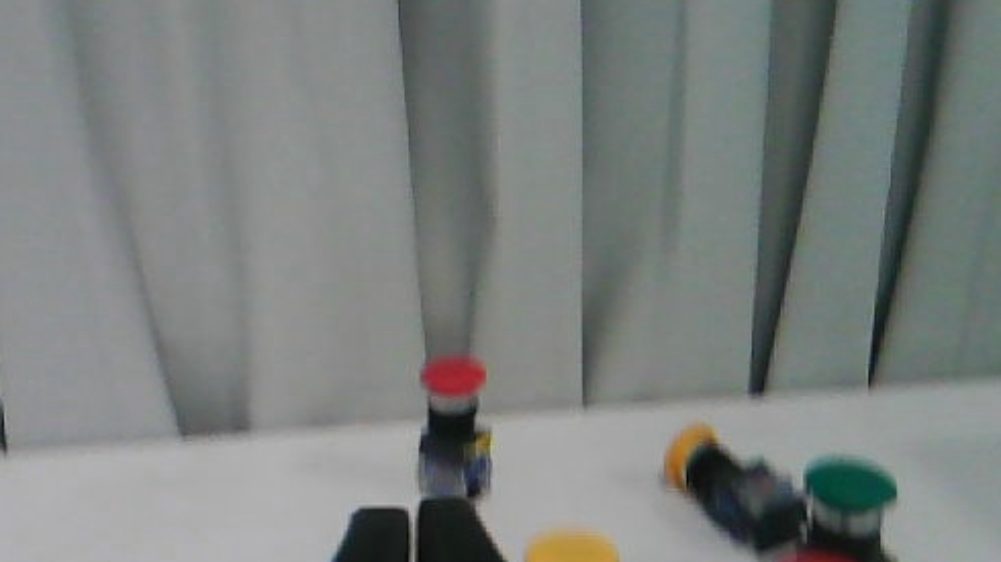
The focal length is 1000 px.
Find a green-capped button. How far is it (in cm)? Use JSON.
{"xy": [848, 485], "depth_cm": 43.4}
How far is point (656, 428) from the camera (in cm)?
66.3
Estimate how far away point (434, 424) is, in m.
0.57
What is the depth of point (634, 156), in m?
0.64
